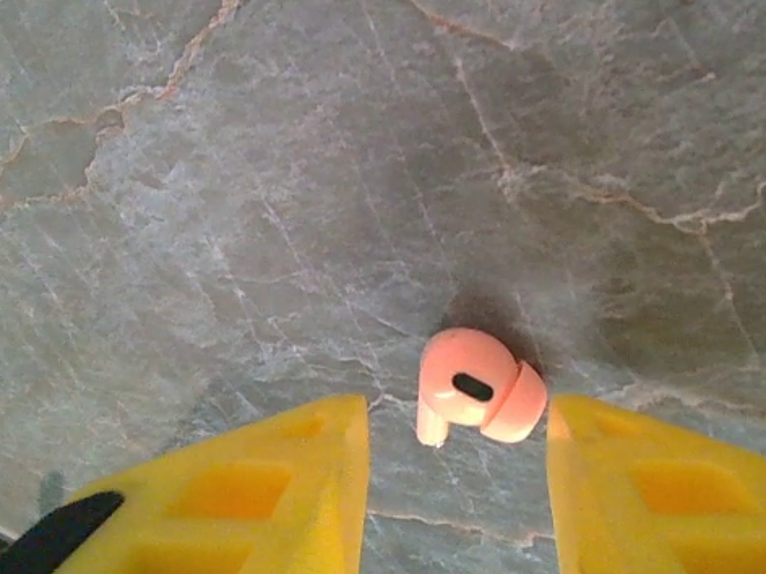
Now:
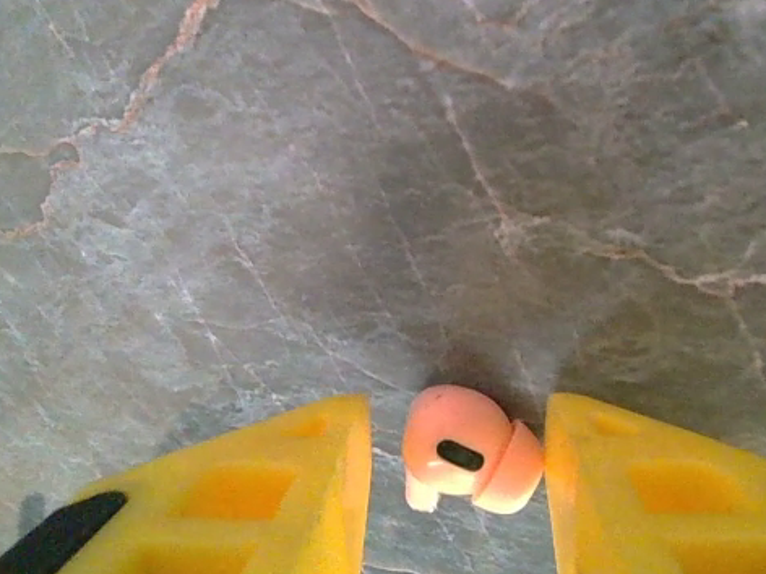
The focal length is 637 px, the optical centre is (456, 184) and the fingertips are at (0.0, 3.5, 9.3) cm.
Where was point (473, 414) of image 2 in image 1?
[482, 352]
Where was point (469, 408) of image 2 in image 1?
[479, 347]
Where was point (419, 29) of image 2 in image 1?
out of view
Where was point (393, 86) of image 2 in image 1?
[411, 50]
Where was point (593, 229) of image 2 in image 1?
[584, 175]
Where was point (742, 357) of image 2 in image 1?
[715, 290]
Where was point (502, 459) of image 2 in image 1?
[508, 396]
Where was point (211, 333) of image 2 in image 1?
[239, 288]
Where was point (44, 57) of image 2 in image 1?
[97, 31]
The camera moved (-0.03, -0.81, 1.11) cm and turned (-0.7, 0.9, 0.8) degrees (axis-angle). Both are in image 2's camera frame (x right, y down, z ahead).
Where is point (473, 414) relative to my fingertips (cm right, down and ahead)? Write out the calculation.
Same point in image 1: (482, 352)
Lens distortion: small
With the camera's turn undone = (482, 352) rotated by (0.7, -0.9, -0.8) degrees = (474, 343)
Disparity in y = 343 - 414 = -71 px
Pixels from centre = 343 - 184 = 159 px
Depth = (focal length * move down - pixels from centre * move ahead) / disparity = (637 * (-0.81) - 159 * 1.11) / (-71) = (-515.97 - 176.49) / (-71) = -692.46 / (-71) = 9.8 cm
Right of the camera = (x - centre x) * depth / focal length = (473 - 456) * 9.8 / 637 = 0.3 cm
Down from the camera = (y - centre y) * depth / focal length = (414 - 184) * 9.8 / 637 = 3.5 cm
From the fingertips = (right, down, depth) - fingertips = (0.3, 3.5, 9.8) - (0.0, 3.5, 9.3) = (0.3, 0.0, 0.5) cm
Between the fingers? yes
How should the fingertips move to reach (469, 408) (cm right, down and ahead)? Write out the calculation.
Same point in image 1: (479, 347)
Lens distortion: small
With the camera's turn undone = (479, 347) rotated by (0.7, -0.9, -0.8) degrees = (471, 338)
Disparity in y = 338 - 408 = -70 px
Pixels from centre = 338 - 184 = 154 px
Depth = (focal length * move down - pixels from centre * move ahead) / disparity = (637 * (-0.81) - 154 * 1.11) / (-70) = (-515.97 - 170.94) / (-70) = -686.91 / (-70) = 9.8 cm
Right of the camera = (x - centre x) * depth / focal length = (469 - 456) * 9.8 / 637 = 0.2 cm
Down from the camera = (y - centre y) * depth / focal length = (408 - 184) * 9.8 / 637 = 3.4 cm
From the fingertips = (right, down, depth) - fingertips = (0.2, 3.4, 9.8) - (0.0, 3.5, 9.3) = (0.2, -0.1, 0.5) cm
Between the fingers? yes
